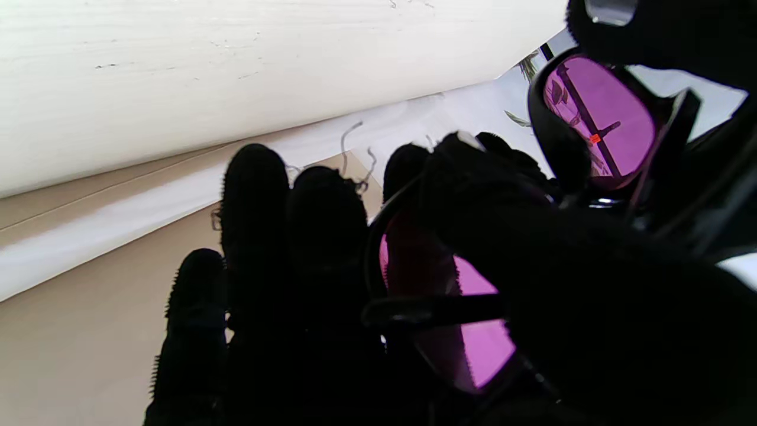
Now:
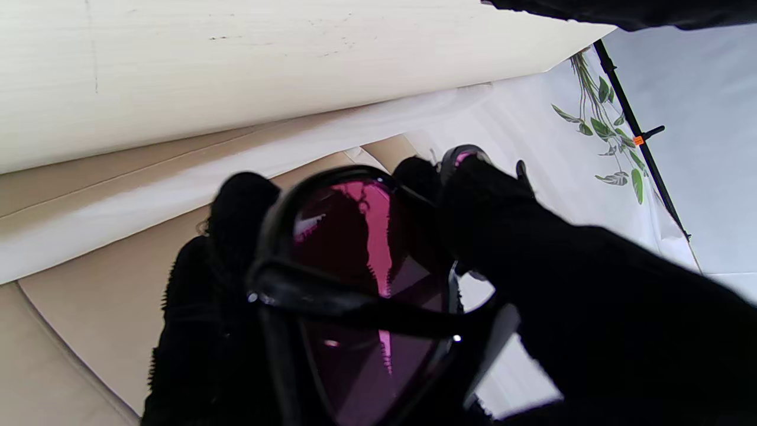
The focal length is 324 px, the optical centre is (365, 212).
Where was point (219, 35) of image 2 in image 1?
[107, 63]
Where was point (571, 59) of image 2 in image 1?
[520, 65]
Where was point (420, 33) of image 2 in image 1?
[348, 48]
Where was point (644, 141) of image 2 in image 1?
[601, 138]
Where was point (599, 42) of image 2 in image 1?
[546, 47]
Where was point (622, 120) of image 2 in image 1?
[577, 120]
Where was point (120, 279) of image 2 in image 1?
[28, 334]
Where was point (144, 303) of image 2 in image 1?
[56, 358]
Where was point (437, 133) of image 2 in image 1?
[389, 146]
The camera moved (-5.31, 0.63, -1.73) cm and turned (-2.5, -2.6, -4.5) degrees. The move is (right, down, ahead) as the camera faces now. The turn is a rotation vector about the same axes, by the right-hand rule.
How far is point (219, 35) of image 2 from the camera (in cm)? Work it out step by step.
Same point in image 1: (107, 63)
Lens distortion: small
Corrected for the turn = (107, 63) rotated by (2.5, 2.6, 4.5) degrees = (138, 32)
Parallax in x = 138 - 219 = -81 px
Pixels from centre = 138 - 365 = -227 px
Depth = (focal length × move right - pixels from centre × move ahead) / parallax = (324 × (-5.31) - (-227) × (-1.73)) / (-81) = (-1720.44 - 392.71) / (-81) = -2113.15 / (-81) = 26.1 cm
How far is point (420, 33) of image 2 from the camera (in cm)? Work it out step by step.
Same point in image 1: (348, 48)
Lens distortion: small
Corrected for the turn = (348, 48) rotated by (2.5, 2.6, 4.5) degrees = (376, 30)
Parallax in x = 376 - 420 = -44 px
Pixels from centre = 376 - 365 = 11 px
Depth = (focal length × move right - pixels from centre × move ahead) / parallax = (324 × (-5.31) - 11 × (-1.73)) / (-44) = (-1720.44 - (-19.03)) / (-44) = -1701.41 / (-44) = 38.7 cm
